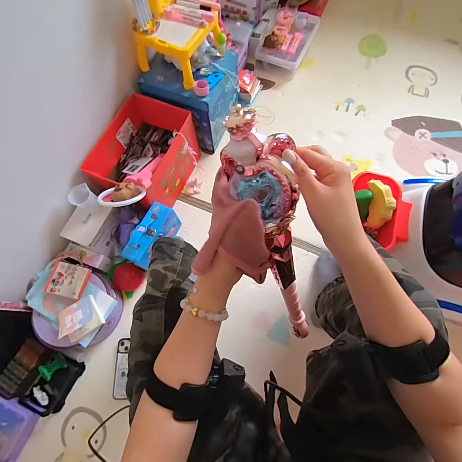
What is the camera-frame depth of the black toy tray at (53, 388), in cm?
71.0
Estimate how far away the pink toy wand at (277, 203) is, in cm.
32.5
